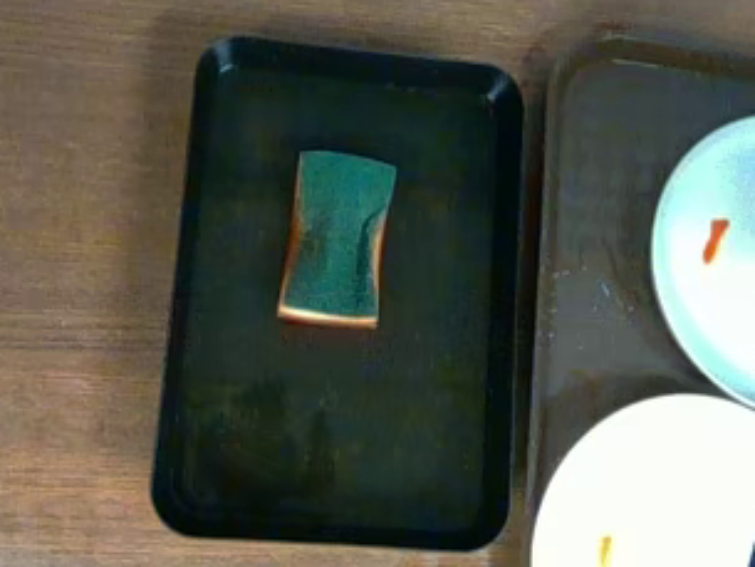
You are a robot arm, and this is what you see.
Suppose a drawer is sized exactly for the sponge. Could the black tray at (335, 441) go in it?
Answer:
No
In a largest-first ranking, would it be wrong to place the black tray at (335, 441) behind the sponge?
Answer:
Yes
